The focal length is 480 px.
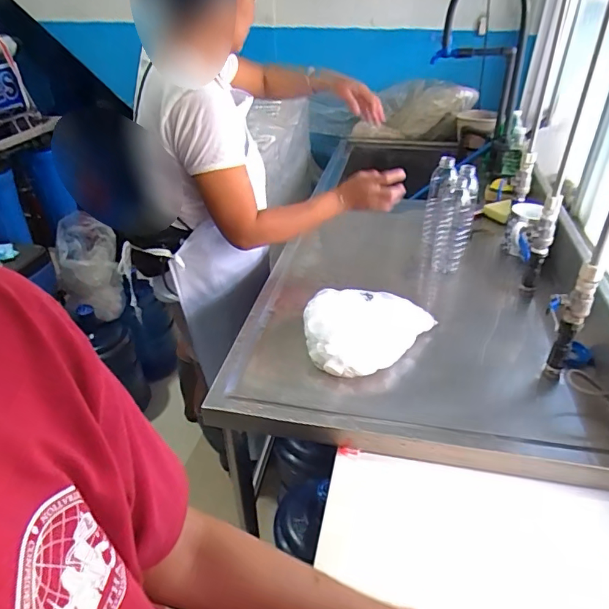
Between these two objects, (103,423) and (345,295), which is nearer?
(103,423)

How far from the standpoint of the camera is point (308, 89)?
121.3 centimetres

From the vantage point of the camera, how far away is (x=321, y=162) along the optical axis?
6.973ft

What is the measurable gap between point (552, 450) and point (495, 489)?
0.304 feet

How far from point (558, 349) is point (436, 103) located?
4.132 ft

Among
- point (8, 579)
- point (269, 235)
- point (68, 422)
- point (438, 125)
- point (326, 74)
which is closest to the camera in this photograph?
point (8, 579)

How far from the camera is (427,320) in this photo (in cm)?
84.3

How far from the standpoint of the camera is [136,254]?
113.3 centimetres

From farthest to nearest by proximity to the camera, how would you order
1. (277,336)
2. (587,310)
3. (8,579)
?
(277,336)
(587,310)
(8,579)

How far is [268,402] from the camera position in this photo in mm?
733

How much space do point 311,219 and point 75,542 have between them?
0.886 metres

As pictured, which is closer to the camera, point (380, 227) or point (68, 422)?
point (68, 422)

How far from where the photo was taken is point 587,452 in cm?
63.7

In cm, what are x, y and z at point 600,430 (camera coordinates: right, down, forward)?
(44.3, 18.9, 71.4)

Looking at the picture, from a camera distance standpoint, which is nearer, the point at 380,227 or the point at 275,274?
the point at 275,274

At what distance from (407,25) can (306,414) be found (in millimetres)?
1553

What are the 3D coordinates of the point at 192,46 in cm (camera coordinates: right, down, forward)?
(-22.9, -52.8, 97.7)

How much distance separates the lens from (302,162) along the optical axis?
1.802m

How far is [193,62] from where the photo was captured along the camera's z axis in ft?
3.321

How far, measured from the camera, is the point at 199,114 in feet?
2.787

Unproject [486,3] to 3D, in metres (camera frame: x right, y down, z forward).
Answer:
(0.606, -1.003, 1.588)

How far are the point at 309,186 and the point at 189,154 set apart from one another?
120.2 cm

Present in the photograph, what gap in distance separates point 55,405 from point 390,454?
538mm
